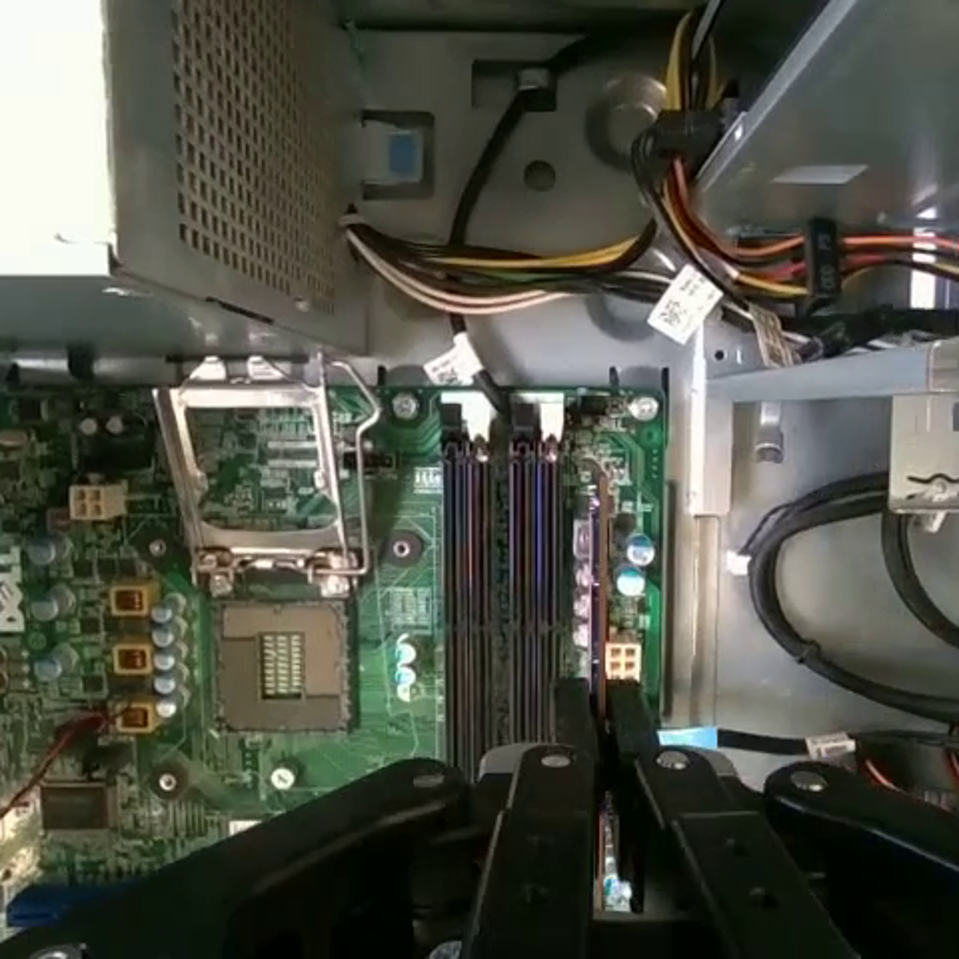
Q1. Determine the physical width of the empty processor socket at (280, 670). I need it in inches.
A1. The true width of the empty processor socket at (280, 670) is 1.5 in.

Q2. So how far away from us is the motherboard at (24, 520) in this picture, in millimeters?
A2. Seen from the camera, the motherboard at (24, 520) lies at a depth of 237 mm.

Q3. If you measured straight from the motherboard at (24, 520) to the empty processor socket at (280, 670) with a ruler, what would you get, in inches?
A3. The vector from the motherboard at (24, 520) to the empty processor socket at (280, 670) has a length of 3.5 in.

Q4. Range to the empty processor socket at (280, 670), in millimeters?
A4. The empty processor socket at (280, 670) has a depth from the camera of 243 mm.

